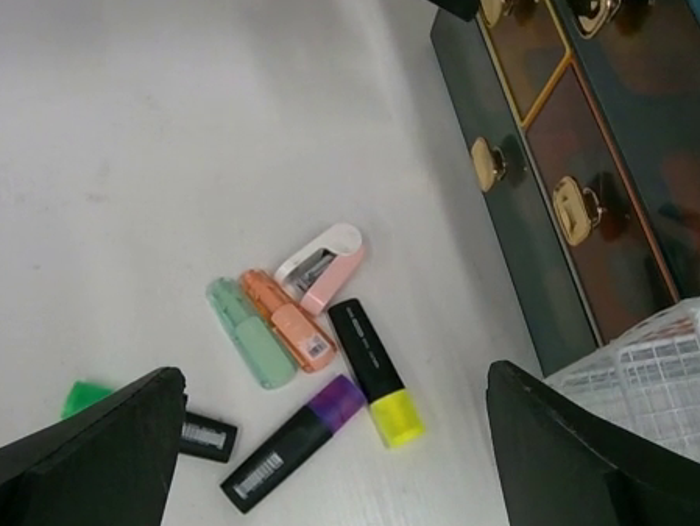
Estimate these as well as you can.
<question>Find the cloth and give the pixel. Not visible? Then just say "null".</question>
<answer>null</answer>
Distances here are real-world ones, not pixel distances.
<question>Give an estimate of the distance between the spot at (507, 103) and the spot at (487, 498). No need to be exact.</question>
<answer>roughly 27 centimetres</answer>
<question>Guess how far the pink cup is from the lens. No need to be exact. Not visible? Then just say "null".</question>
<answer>null</answer>
